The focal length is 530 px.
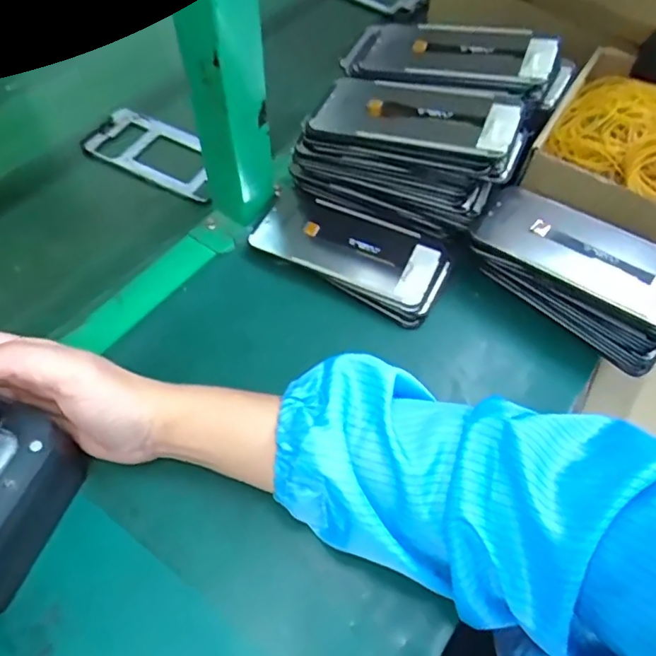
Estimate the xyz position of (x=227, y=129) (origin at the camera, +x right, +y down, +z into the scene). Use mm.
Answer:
(-74, -147, 390)

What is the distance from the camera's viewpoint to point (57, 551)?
1.090 feet

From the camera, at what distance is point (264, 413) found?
33.0cm

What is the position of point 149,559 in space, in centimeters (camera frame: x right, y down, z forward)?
(-11.2, 14.5, 33.1)

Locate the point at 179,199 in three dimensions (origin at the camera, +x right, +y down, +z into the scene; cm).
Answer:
(-14.1, -12.3, 50.6)

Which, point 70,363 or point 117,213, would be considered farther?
point 117,213

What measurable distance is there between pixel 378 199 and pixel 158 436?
27.3 centimetres

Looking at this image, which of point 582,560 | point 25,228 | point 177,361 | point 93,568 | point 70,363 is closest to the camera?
point 582,560

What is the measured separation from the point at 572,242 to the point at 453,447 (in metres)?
0.212

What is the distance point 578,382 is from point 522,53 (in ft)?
0.878

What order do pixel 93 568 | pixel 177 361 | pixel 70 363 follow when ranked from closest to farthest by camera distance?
1. pixel 70 363
2. pixel 93 568
3. pixel 177 361

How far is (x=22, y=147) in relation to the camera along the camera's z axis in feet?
1.812

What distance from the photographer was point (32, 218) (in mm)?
496

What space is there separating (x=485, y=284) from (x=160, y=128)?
376mm

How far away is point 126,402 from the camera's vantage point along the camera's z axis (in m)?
0.307

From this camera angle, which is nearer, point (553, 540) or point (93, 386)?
point (553, 540)

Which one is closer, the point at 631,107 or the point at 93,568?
the point at 93,568

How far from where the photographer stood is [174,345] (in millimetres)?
415

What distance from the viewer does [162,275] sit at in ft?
1.468

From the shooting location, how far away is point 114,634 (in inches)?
12.27

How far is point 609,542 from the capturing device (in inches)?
9.72

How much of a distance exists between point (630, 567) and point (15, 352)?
32.1cm

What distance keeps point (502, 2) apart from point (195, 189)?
1.189 ft
